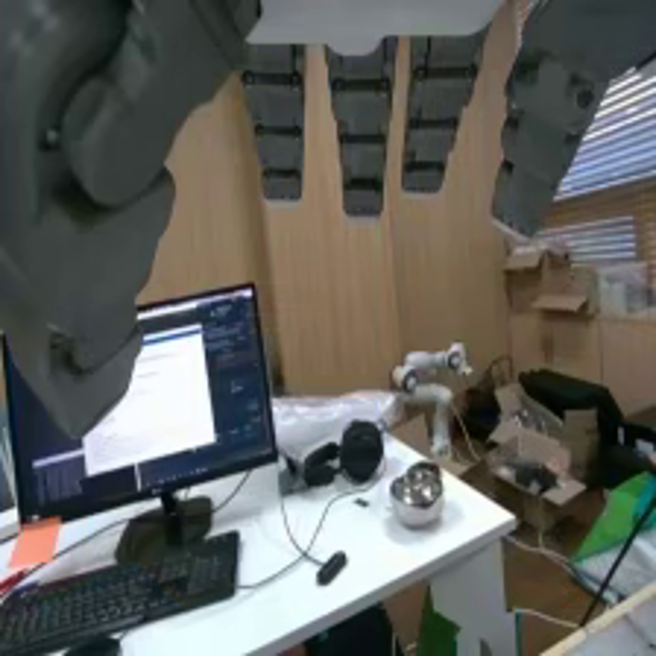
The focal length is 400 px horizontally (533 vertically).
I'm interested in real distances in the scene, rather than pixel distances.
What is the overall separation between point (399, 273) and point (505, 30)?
1754 mm

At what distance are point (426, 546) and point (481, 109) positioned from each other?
309.7 centimetres

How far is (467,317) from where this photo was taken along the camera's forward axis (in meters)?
3.17

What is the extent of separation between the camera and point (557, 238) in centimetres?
281.8

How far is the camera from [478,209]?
319.2cm

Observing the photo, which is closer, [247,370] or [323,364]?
[247,370]

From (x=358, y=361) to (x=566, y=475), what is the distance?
4.040 feet

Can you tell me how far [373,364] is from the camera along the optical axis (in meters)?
2.62

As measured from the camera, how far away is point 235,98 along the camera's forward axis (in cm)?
256.9

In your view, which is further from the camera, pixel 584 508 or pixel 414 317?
pixel 414 317

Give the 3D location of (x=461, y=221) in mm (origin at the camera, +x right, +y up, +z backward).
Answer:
(1015, 625, -3149)

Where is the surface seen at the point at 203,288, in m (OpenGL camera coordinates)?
(-0.826, 0.184, -2.576)

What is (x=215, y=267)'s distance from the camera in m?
2.58

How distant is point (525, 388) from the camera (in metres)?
2.48

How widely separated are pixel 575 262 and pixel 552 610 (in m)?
1.79

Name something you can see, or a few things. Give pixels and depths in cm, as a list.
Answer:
- keyboard [118, 593]: 73.8 cm
- shiny metallic bowl [417, 502]: 78.8 cm
- monitor [139, 417]: 89.7 cm

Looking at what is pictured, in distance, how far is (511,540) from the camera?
1907 mm
